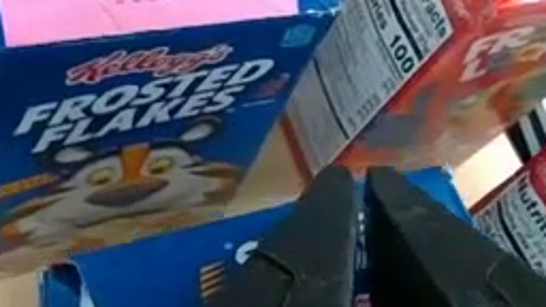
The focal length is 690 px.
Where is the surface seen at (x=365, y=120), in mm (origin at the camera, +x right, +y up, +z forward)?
(28, 10, 207)

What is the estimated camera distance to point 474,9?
0.521 ft

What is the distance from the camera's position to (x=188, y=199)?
209 mm

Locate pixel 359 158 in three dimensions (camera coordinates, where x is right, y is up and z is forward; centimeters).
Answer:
(2.9, -0.1, 23.2)

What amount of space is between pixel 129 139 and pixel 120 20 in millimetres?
43

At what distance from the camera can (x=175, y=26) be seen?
0.125m

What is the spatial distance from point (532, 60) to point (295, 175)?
0.098 metres

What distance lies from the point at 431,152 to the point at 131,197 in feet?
0.355

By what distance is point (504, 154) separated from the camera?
0.286 m

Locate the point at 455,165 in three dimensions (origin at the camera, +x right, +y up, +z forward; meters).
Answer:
(0.072, -0.004, 0.270)

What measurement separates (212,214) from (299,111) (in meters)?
0.048

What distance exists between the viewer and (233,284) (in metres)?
0.070

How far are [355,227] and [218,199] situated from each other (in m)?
0.137

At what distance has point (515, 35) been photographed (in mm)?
171

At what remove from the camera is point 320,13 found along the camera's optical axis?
139 millimetres

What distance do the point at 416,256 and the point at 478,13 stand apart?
3.91 inches

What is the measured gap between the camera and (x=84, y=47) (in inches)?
4.80

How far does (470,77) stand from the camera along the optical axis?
18.8 cm
